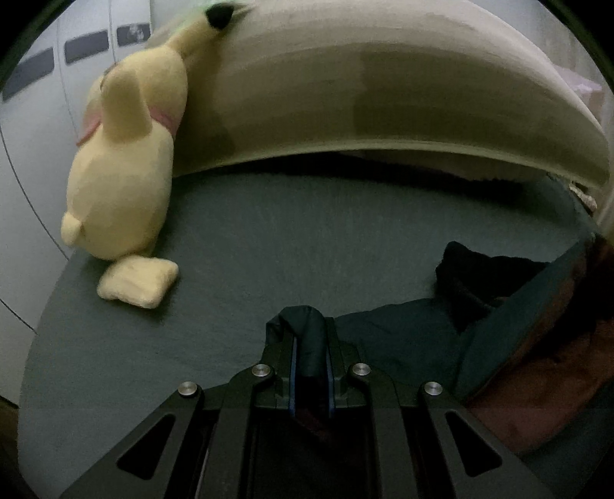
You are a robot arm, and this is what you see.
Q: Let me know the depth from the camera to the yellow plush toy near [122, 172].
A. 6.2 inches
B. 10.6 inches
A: A
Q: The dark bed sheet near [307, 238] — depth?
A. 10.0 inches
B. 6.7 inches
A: A
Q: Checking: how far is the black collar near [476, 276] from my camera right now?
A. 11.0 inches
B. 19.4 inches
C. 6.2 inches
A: C
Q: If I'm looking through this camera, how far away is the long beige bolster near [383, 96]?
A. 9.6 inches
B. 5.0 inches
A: A
